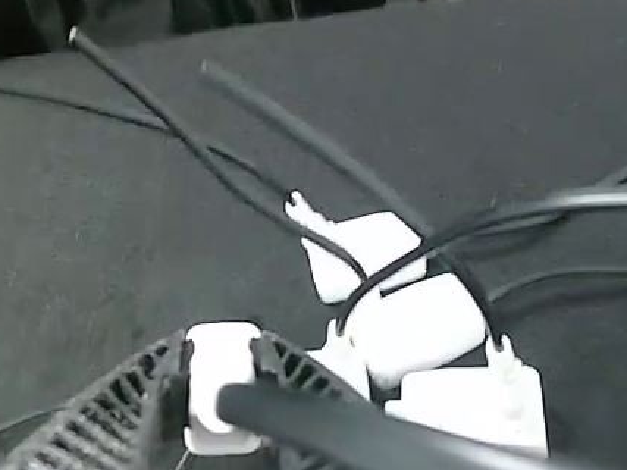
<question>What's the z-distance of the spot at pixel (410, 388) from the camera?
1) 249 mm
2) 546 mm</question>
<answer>1</answer>
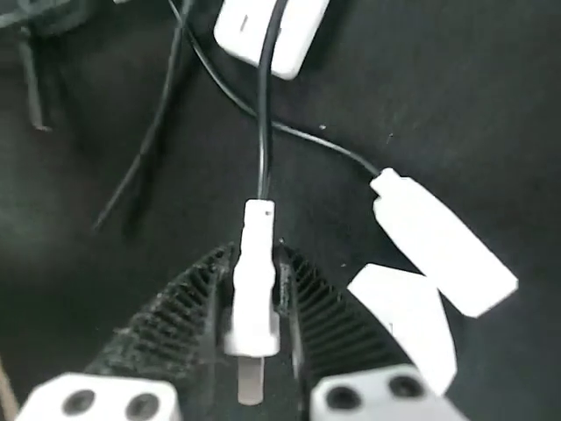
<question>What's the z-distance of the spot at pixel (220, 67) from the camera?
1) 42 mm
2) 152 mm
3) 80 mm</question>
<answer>2</answer>
